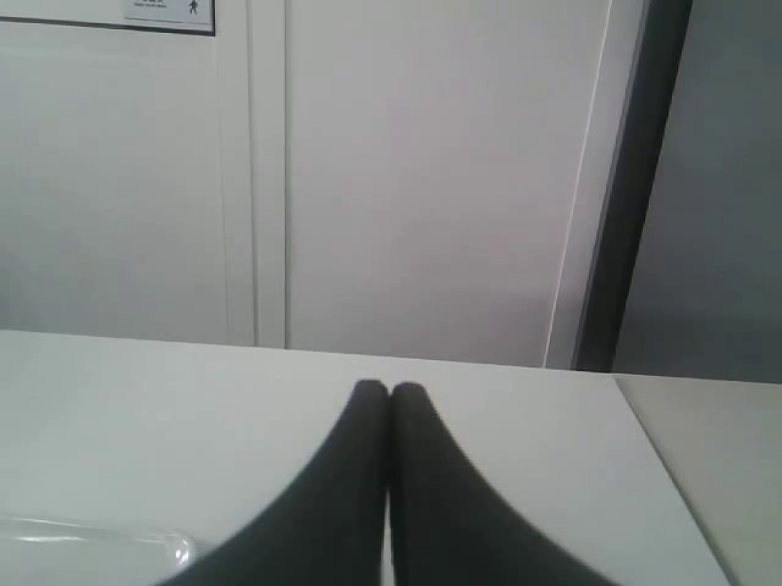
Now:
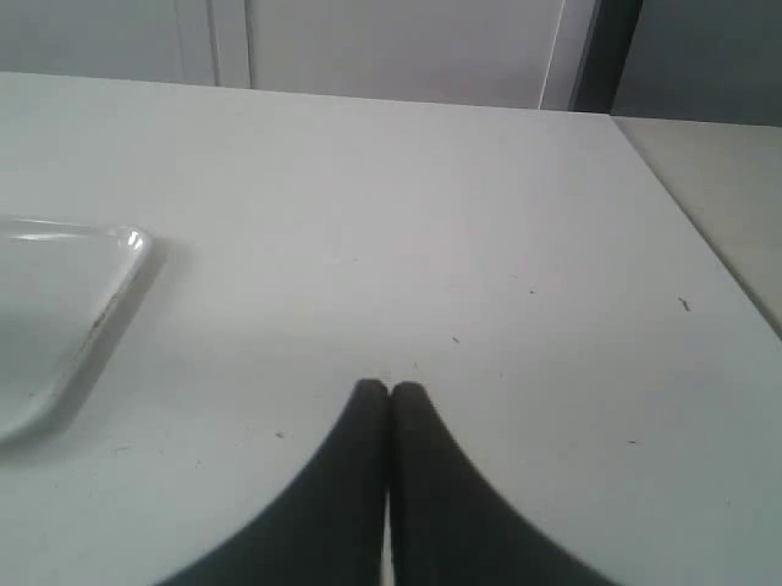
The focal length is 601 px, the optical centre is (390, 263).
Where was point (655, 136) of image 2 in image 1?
[652, 395]
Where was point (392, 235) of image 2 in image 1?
hidden
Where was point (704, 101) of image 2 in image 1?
[699, 333]
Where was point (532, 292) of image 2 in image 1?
out of view
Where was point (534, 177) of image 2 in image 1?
[542, 453]
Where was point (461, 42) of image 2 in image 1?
[470, 286]
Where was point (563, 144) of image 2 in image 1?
[567, 410]
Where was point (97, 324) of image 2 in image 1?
out of view
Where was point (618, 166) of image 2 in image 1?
[619, 437]
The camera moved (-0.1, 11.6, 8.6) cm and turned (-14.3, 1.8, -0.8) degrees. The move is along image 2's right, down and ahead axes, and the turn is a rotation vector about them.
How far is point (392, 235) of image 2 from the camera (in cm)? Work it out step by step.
Same point in image 1: hidden, so can't triangulate
Estimated depth ≈ 46.6 cm
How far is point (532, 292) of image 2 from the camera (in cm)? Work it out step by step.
Same point in image 1: out of view, so can't triangulate
Estimated depth ≈ 41.7 cm
